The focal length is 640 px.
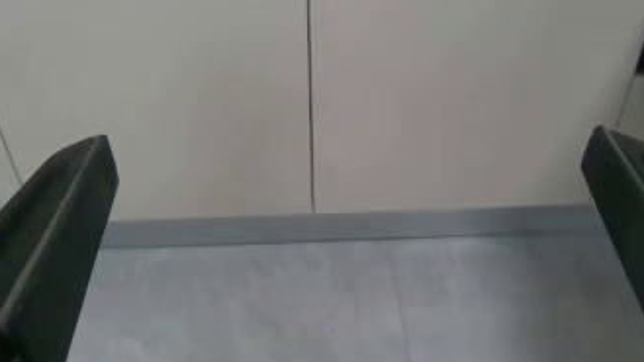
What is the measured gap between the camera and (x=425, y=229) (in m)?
1.028

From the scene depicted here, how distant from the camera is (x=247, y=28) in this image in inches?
28.50

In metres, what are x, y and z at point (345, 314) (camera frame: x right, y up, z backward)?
(0.032, -0.193, -0.919)

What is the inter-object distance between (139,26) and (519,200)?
1.894 ft

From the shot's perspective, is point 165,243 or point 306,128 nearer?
point 306,128

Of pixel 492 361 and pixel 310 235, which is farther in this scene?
pixel 310 235

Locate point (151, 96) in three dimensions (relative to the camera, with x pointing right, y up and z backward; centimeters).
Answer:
(-20.8, 10.2, -77.1)

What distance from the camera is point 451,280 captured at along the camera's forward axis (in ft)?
3.180

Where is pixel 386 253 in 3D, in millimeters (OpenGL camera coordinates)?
(101, -116, -1018)

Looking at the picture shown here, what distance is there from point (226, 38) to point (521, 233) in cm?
59.4

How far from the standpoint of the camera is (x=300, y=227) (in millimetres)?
1010

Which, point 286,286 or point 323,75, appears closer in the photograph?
point 323,75

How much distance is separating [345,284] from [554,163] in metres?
0.348

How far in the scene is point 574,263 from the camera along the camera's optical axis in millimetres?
992

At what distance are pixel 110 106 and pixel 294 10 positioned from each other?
0.840 feet

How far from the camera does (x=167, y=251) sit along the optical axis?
100.7cm

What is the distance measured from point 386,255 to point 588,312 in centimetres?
30.4

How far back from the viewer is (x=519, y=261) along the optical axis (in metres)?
1.000

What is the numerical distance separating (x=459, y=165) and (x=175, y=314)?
1.483ft

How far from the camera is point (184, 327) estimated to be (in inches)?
34.80

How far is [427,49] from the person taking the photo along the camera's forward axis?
75.9 centimetres
